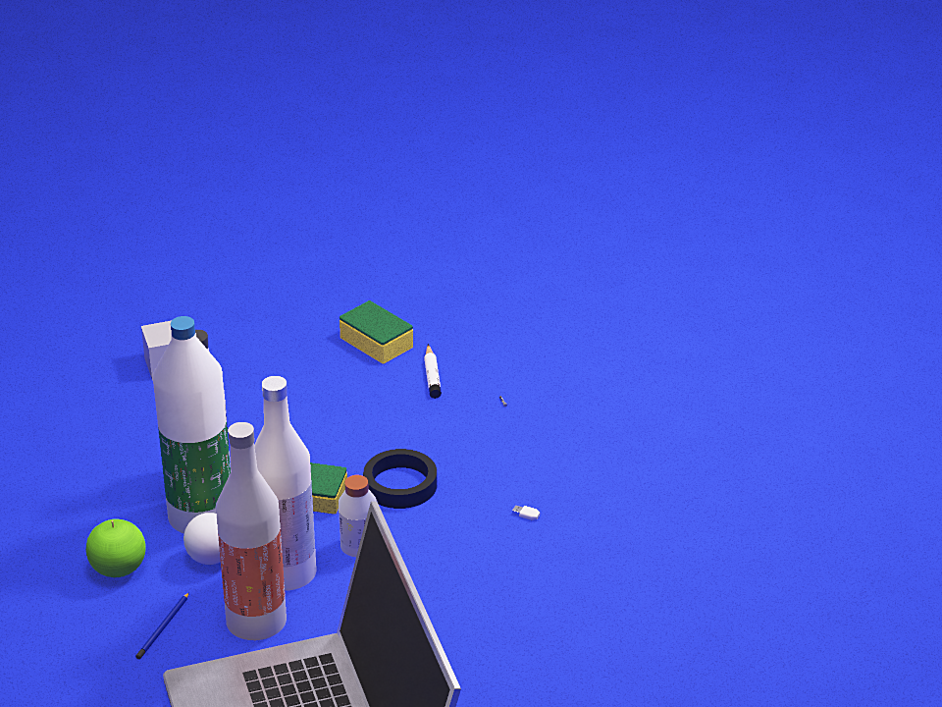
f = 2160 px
Now find how far the ball at (203, 539) is from the sponge at (376, 332). In metres, please.
0.52m

How far off is the spot at pixel (863, 573) from the marker at (432, 373), in metres?
0.70m

How far apart are the spot at pixel (288, 557) and the spot at pixel (383, 674) in real space, point to point, in metres?
0.27m

Camera distance of the marker at (432, 373), in metres?
3.11m

